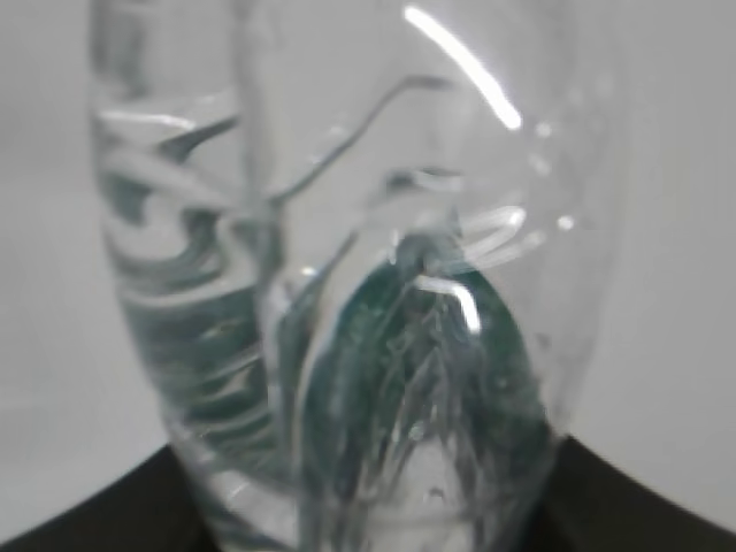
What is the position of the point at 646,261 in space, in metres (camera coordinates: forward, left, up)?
(0.343, -0.167, -0.003)

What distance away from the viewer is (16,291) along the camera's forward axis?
33.7 cm

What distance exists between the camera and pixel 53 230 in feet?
1.17

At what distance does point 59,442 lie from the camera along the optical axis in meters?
0.37

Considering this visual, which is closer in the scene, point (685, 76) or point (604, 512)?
point (604, 512)

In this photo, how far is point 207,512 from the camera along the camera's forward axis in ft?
0.22

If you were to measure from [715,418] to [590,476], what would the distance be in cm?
30.8

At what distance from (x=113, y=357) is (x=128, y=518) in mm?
386

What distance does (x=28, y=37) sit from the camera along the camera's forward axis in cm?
33.3

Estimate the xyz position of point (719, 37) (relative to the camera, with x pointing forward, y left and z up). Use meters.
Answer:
(0.337, -0.207, 0.130)

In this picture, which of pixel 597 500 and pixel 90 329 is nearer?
pixel 597 500

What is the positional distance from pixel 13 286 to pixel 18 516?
142mm

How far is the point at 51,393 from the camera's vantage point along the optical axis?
0.36 metres

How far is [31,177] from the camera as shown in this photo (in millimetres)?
342

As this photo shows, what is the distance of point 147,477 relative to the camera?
0.244 ft

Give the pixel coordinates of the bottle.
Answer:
(357, 286)

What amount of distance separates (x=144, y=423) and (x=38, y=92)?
0.25 m
